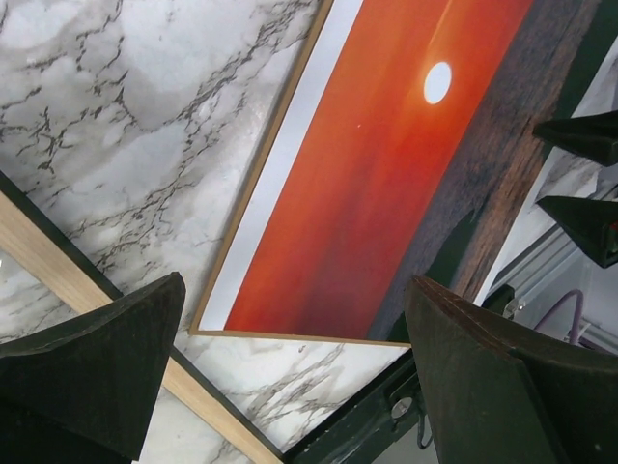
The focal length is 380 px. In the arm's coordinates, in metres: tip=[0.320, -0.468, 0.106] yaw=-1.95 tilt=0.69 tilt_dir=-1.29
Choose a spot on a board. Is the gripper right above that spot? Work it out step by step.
Board: at (400, 157)
Where the gripper would land: (220, 215)
Offset right in the image ≈ 0.127 m
Offset up in the image ≈ 0.014 m
Image right, in the arm's axes = (cos(yaw), sin(yaw)) = (cos(-1.95), sin(-1.95)) = (-0.370, -0.929)
Image up, in the arm's axes = (-sin(yaw), cos(yaw)) = (0.929, -0.370)
Move = offset right · image right + offset up · image up = 0.127 · (-0.370, -0.929) + 0.014 · (0.929, -0.370) = (-0.034, -0.123) m
Target = tip + move = (0.320, -0.468) + (-0.034, -0.123) = (0.286, -0.591) m
Distance to move = √((-0.034)² + (-0.123)²) = 0.128 m
Lined up (within 0.02 m)? 0.128 ≥ 0.02, so no
